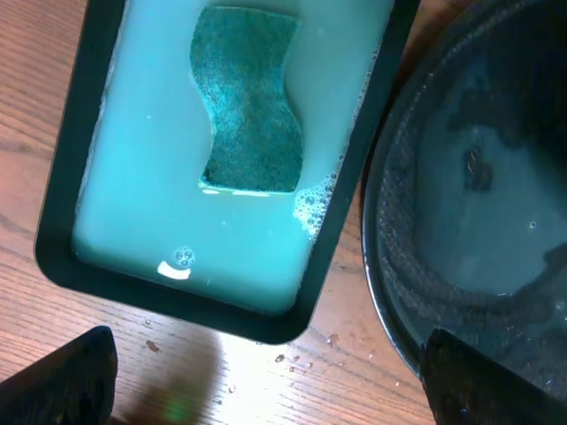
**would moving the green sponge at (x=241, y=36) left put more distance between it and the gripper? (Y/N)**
Y

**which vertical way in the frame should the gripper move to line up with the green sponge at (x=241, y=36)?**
up

